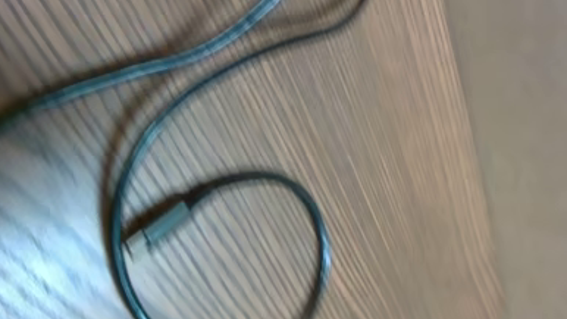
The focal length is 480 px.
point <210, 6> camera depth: 20 cm
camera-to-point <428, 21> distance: 32 cm
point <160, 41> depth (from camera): 18 cm
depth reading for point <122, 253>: 18 cm
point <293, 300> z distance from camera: 25 cm
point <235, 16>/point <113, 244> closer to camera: Point <113, 244>
